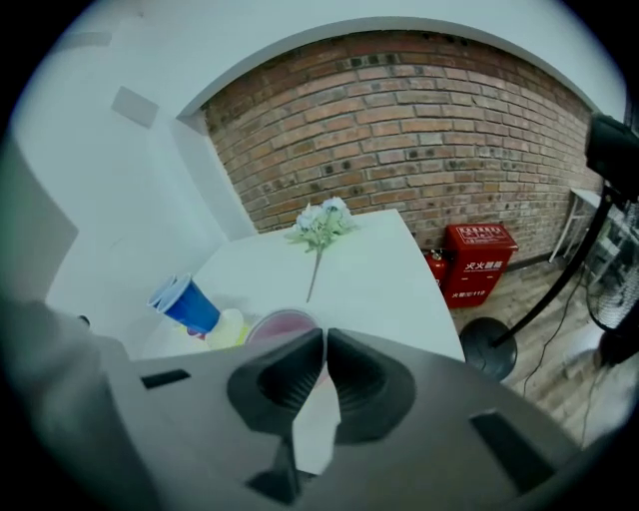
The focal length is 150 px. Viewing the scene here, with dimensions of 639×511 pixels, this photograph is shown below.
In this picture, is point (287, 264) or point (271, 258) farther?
point (271, 258)

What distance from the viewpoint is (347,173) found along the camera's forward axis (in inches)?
24.04

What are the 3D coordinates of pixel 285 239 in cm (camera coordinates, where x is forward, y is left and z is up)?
(51.9, 14.9, 5.4)

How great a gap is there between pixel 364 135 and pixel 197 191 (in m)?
0.753

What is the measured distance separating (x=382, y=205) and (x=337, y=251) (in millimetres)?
444

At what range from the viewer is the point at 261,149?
0.570 meters

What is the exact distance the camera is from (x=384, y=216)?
46.2 centimetres

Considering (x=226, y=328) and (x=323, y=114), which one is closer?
(x=226, y=328)

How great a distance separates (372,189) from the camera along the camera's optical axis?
0.641 meters

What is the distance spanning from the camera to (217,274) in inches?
18.19

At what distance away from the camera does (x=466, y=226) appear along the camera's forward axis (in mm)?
628

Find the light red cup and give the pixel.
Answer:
(283,325)

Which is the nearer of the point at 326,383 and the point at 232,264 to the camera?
the point at 326,383

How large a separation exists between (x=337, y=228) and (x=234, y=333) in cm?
33.0

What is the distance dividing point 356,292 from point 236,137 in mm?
825

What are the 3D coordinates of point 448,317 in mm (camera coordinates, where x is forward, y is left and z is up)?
(185, -187, -98)

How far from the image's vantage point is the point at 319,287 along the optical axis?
307 mm

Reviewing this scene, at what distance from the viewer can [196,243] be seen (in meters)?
0.620
